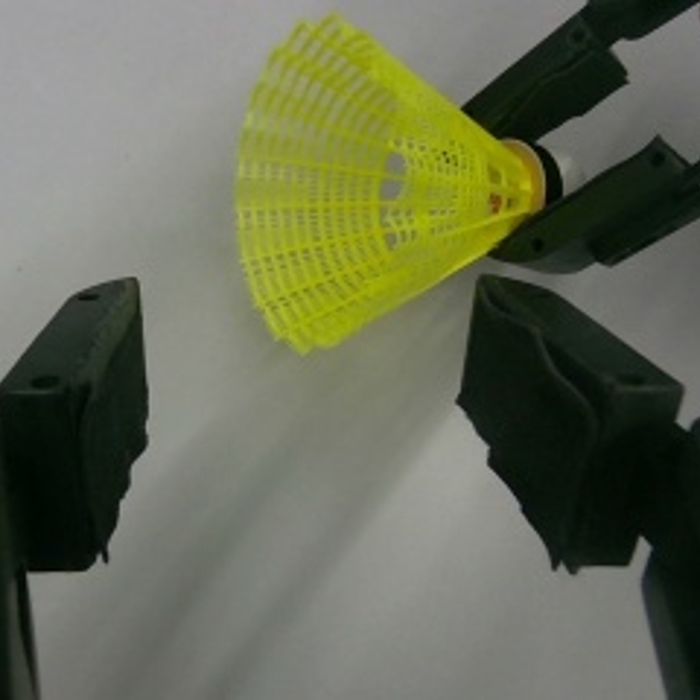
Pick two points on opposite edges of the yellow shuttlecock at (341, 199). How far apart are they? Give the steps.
Physical span ≈ 5.3 cm
Edges: (243, 130), (448, 274)
Span in the image = √((448 − 243)² + (274 − 130)²) = 251 px
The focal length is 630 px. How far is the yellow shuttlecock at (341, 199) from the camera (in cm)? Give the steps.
Distance from the camera = focal length × physical span / span in the image = 630 × 5.3 / 251 = 13.3 cm
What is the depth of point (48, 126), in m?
0.18
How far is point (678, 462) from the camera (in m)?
0.07
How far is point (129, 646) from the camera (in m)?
0.14
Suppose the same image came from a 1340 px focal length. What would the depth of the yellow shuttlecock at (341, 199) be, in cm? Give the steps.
Distance from the camera = focal length × physical span / span in the image = 1340 × 5.3 / 251 = 28.3 cm
